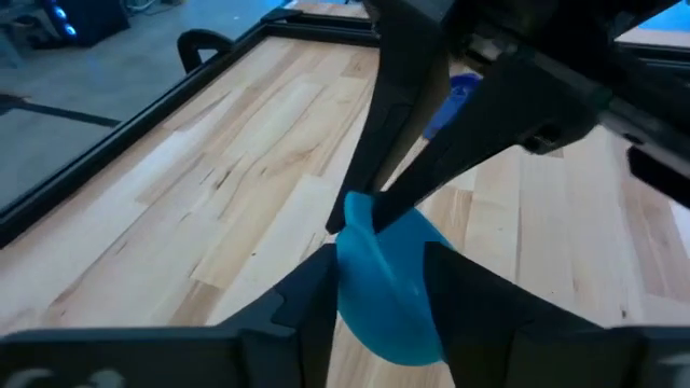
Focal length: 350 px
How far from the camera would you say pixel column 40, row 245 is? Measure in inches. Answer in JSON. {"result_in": 13}
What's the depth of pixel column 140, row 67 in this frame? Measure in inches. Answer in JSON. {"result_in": 94}
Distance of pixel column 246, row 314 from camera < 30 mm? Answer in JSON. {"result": false}
